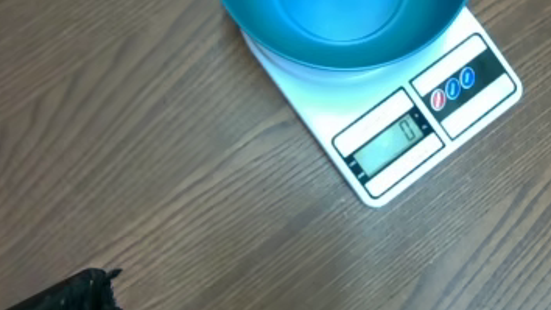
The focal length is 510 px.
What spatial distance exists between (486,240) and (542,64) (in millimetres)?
148

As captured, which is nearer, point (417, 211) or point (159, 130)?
point (417, 211)

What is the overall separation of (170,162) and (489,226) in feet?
0.807

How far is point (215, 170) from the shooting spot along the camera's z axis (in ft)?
1.296

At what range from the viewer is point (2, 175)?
1.353 feet

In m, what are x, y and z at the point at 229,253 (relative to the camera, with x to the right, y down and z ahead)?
(-0.031, 0.071, 0.388)

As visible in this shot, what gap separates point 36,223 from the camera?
406 millimetres

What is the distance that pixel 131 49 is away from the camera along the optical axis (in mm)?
412

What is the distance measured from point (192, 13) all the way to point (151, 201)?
148mm

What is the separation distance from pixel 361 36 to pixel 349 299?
0.637ft

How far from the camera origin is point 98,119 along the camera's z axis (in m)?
0.409

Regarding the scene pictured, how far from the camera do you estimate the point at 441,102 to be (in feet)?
1.190

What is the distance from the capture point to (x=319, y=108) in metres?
0.368

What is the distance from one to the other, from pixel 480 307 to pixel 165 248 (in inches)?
9.30

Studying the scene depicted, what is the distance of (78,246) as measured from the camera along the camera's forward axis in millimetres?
401

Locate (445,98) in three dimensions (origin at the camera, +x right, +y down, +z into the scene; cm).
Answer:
(12.7, -4.2, 36.3)

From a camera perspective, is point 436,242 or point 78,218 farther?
point 78,218

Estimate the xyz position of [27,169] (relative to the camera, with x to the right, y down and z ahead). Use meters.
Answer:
(-0.180, 0.009, 0.411)

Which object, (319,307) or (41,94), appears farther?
(41,94)

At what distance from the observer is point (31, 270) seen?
0.403 metres

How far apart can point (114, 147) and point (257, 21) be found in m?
0.149
